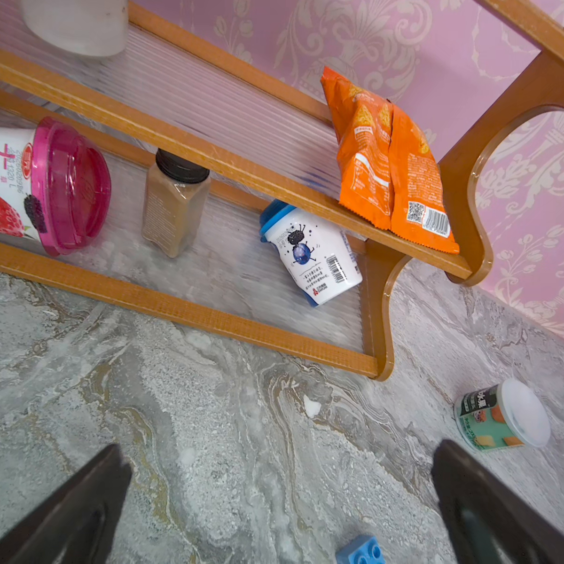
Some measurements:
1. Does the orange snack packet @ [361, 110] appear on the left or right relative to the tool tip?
Right!
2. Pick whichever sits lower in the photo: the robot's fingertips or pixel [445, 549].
In the photo, pixel [445, 549] appears lower than the robot's fingertips.
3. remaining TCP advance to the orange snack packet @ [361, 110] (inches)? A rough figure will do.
About 8 in along the axis.
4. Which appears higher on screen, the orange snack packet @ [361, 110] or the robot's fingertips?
The orange snack packet @ [361, 110] is higher in the image.
